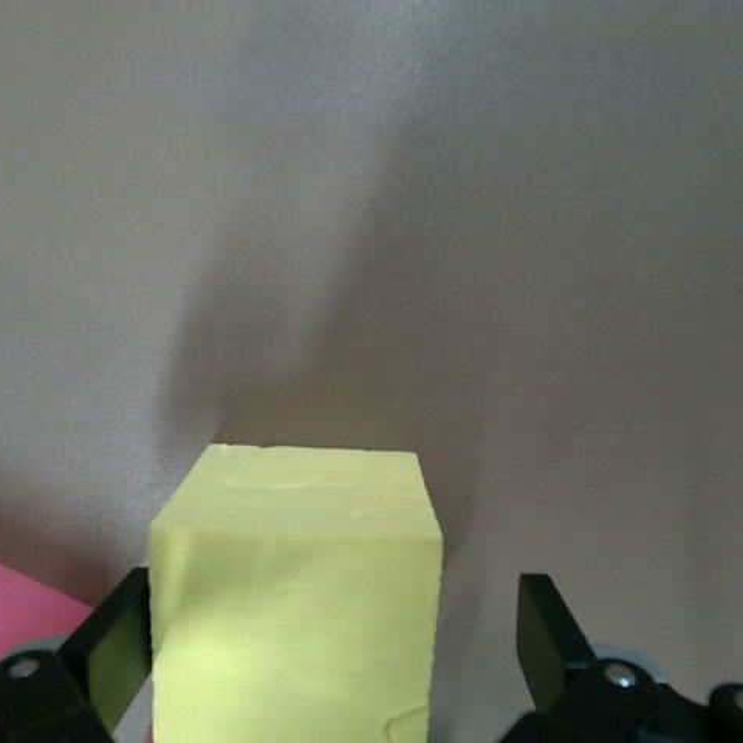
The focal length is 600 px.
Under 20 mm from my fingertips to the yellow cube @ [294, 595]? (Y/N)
N
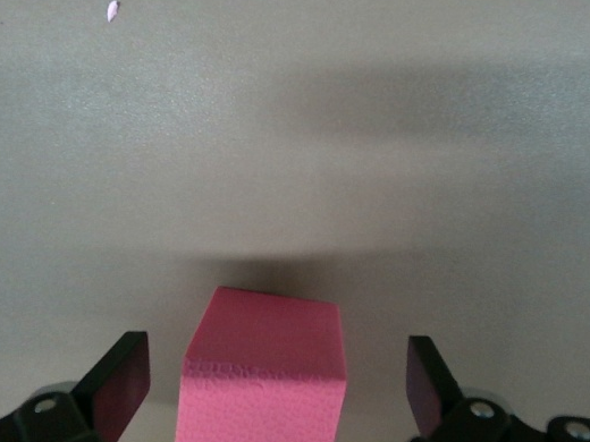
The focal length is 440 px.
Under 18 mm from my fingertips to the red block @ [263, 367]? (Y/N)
Y
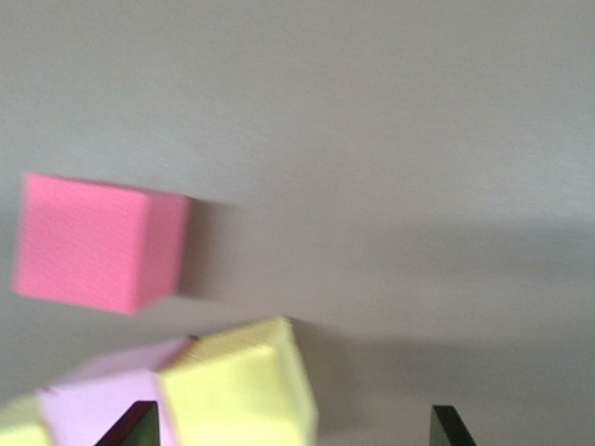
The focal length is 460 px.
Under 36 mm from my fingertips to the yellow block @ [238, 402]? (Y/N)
N
